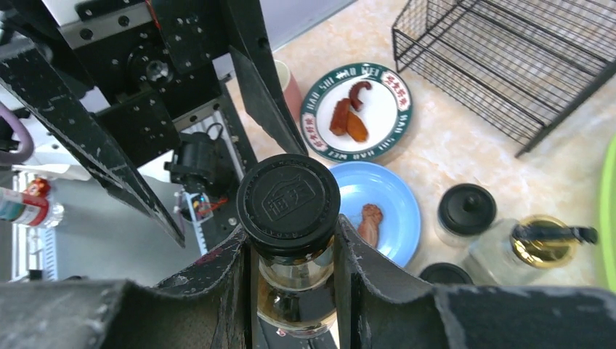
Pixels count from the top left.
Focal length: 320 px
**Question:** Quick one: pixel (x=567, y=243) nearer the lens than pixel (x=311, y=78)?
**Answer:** yes

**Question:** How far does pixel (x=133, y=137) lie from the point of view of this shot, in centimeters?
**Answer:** 20.5 centimeters

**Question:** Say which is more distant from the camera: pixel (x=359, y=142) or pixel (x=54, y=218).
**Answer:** pixel (x=54, y=218)

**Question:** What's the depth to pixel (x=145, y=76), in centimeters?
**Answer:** 19.6 centimeters

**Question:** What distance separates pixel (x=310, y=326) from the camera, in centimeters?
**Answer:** 14.7 centimeters

